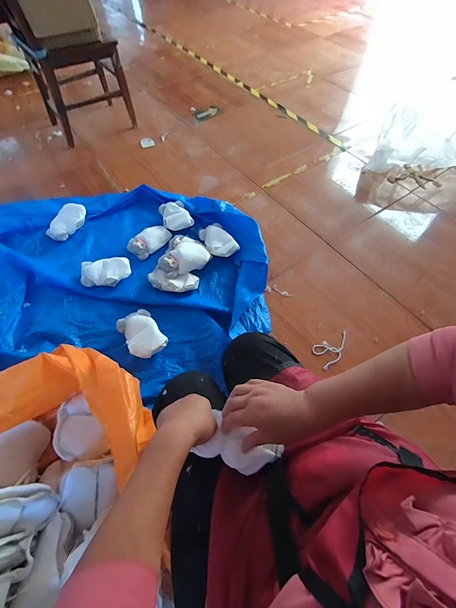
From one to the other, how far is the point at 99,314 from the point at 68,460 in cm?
48.6

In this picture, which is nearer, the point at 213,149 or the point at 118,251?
the point at 118,251

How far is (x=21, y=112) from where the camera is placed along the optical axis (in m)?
1.691

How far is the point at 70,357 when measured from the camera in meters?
0.706

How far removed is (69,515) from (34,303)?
0.722 meters

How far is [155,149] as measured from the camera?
1.501 metres

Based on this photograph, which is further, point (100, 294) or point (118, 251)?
point (118, 251)

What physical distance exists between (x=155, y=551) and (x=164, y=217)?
1141 millimetres

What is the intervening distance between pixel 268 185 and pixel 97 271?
917 millimetres

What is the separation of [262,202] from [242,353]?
0.982 metres

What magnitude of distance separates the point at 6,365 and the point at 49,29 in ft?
4.483

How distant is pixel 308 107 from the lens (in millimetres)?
1811

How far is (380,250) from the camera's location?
1196mm

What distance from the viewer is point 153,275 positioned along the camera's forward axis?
3.270ft

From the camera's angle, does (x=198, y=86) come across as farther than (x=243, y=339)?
Yes

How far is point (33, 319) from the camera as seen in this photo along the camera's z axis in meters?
0.977

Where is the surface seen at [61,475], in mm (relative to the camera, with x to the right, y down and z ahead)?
(-397, 409, 650)

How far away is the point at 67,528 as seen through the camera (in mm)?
587

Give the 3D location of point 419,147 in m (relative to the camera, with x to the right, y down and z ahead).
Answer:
(0.958, -0.784, 1.360)

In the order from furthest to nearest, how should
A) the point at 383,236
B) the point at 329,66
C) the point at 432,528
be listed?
the point at 329,66 > the point at 383,236 > the point at 432,528

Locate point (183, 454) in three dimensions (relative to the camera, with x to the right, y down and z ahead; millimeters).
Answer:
(-57, 190, 342)

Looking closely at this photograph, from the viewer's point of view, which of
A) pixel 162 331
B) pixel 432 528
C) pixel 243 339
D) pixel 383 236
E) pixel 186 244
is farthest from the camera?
pixel 383 236

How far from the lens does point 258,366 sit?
0.532 meters
